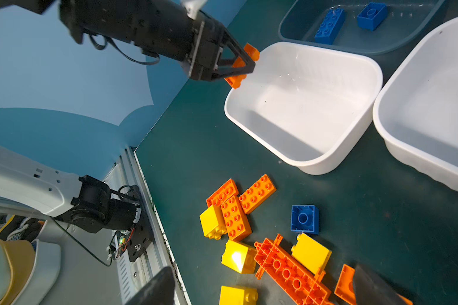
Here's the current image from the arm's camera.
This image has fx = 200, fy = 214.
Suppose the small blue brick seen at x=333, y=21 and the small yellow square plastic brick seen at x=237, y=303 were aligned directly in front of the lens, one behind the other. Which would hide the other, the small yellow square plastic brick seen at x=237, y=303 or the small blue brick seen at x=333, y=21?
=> the small yellow square plastic brick
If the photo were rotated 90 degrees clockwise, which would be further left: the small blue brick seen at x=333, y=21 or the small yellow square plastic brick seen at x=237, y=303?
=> the small yellow square plastic brick
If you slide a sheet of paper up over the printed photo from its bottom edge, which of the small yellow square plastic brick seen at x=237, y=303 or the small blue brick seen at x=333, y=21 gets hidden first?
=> the small yellow square plastic brick
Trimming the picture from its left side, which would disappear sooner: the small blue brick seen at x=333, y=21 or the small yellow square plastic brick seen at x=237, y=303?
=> the small yellow square plastic brick
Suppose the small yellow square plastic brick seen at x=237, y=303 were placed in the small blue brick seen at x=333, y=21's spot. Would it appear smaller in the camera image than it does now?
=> yes
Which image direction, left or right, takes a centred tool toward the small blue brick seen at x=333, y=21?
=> right
